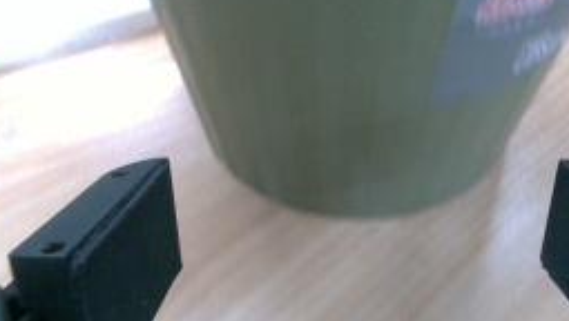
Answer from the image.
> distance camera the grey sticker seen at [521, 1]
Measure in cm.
~13.2 centimetres
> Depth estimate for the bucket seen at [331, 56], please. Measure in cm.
~14.3 centimetres
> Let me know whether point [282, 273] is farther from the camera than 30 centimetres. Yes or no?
no
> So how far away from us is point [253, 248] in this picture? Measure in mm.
~207 millimetres
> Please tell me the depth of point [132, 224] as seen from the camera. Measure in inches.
~3.4 inches
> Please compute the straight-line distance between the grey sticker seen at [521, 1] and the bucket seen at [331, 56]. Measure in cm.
~5.5 centimetres
